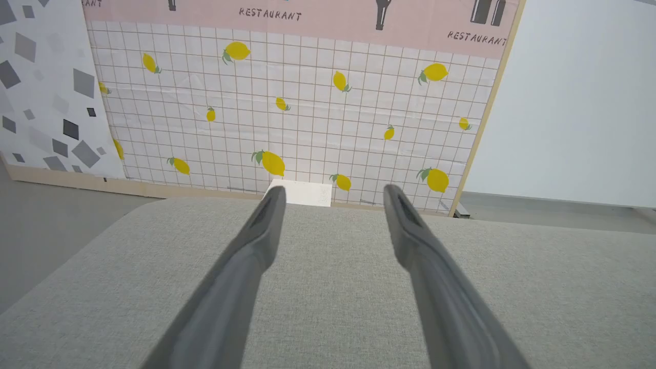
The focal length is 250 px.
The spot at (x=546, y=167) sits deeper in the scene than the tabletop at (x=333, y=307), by 74.0 cm.
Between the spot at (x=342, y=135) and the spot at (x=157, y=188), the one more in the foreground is the spot at (x=342, y=135).
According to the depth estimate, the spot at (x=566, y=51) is 79.1 cm from the camera.
